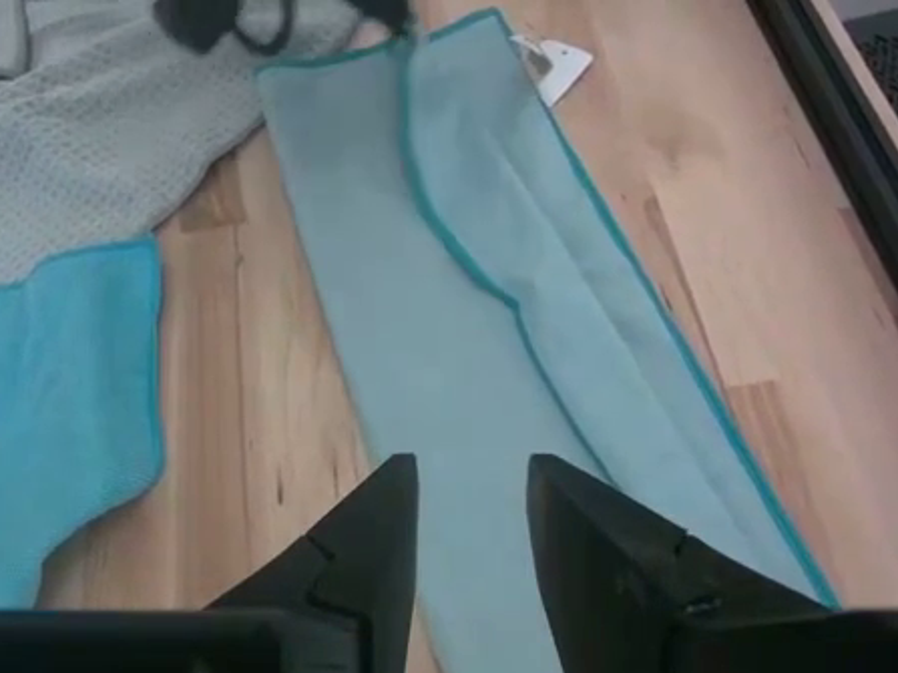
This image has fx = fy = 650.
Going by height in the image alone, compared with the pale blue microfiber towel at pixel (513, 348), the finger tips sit lower.
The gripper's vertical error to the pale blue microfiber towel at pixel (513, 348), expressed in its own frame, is 1.9 inches down.
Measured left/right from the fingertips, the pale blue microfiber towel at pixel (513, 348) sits 1.5 inches to the right.
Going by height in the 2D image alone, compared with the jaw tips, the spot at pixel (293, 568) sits lower.
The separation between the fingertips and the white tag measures 14.0 inches.
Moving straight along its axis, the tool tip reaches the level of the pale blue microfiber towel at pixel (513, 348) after 8.1 inches.
